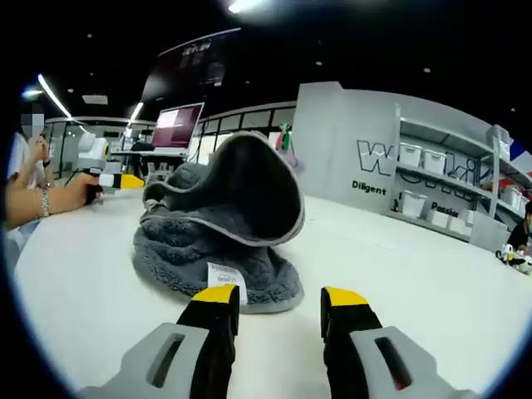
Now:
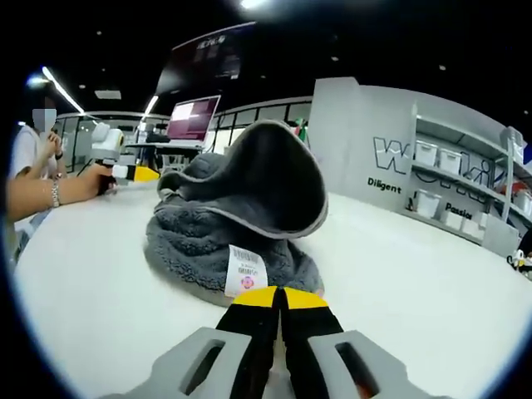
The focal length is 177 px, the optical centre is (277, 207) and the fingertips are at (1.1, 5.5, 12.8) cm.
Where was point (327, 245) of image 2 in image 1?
[307, 250]
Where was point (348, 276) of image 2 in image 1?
[328, 279]
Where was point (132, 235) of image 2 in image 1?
[119, 244]
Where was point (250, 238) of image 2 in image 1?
[230, 246]
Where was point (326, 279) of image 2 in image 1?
[306, 283]
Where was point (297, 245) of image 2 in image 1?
[277, 252]
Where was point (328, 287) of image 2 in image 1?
[308, 290]
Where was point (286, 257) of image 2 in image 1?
[266, 263]
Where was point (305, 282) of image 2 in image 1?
[286, 285]
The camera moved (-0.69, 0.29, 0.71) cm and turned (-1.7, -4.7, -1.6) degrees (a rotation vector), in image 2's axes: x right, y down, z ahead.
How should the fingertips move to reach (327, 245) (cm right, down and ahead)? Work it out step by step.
In image 1: (307, 250)
Lens distortion: small
With the camera's turn undone = (307, 250) rotated by (1.7, 4.7, 1.6) degrees = (321, 246)
Disparity in x = 321 − 327 = -6 px, too small to triangulate
Estimated depth ≈ 24.2 cm
Right of the camera ≈ 7.1 cm
Down from the camera ≈ 5.4 cm
From the fingertips = (right, down, depth) − fingertips = (7.1, 5.4, 24.2) − (1.1, 5.5, 12.8) = (6.0, -0.1, 11.4) cm
Is that point where the fingertips would close? no
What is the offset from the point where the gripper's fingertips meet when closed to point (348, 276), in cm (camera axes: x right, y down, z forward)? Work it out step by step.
In image 1: (328, 279)
Lens distortion: too large to triangulate
Estimated depth ≈ 16.8 cm
Right of the camera ≈ 7.7 cm
Down from the camera ≈ 7.3 cm
From the fingertips = (right, down, depth) − fingertips = (7.7, 7.3, 16.8) − (1.1, 5.5, 12.8) = (6.6, 1.8, 4.0) cm
Is that point where the fingertips would close? no
